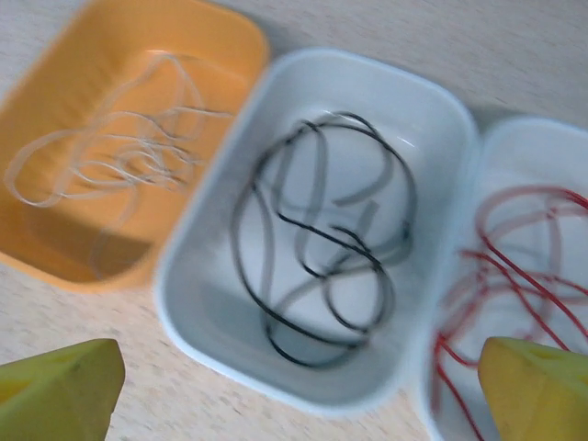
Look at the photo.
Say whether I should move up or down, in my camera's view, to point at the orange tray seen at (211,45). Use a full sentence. In my own camera frame, to point at the orange tray seen at (211,45) I have to go up.
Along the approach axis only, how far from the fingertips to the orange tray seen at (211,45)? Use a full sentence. The approach depth from the fingertips to the orange tray seen at (211,45) is about 0.295m.
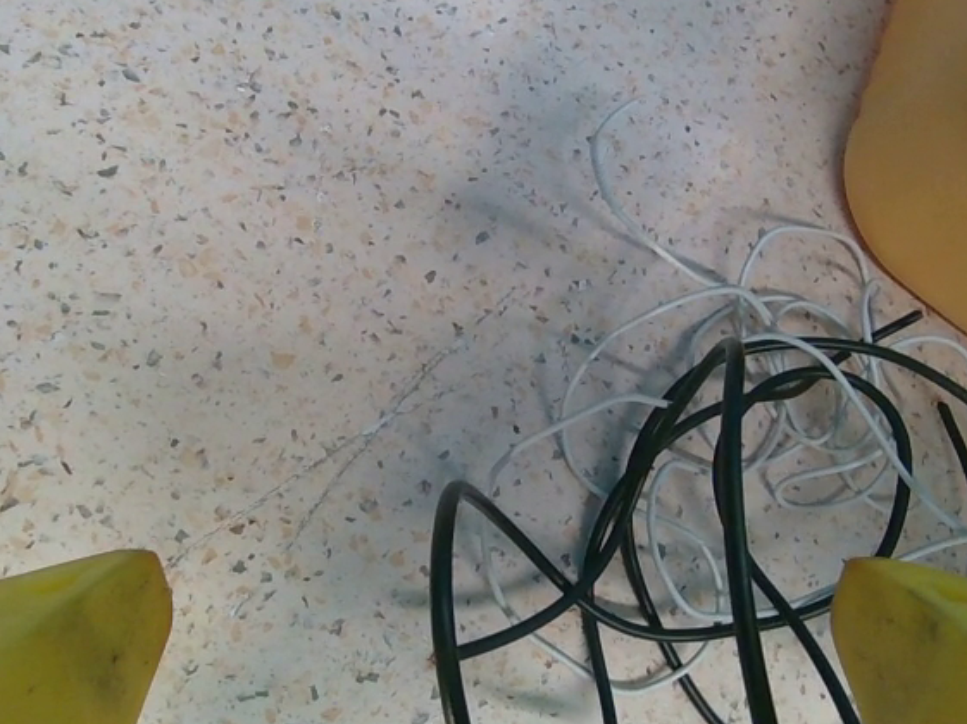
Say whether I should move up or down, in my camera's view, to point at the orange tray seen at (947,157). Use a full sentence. In my own camera frame, to point at the orange tray seen at (947,157) I have to go up.
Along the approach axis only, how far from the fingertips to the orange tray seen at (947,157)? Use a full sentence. The approach depth from the fingertips to the orange tray seen at (947,157) is about 0.121m.
